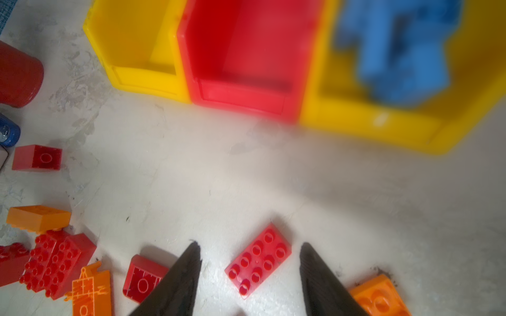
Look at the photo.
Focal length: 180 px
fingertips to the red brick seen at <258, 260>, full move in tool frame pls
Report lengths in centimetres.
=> 0.7 cm to the right, then 7.9 cm down, then 5.4 cm forward
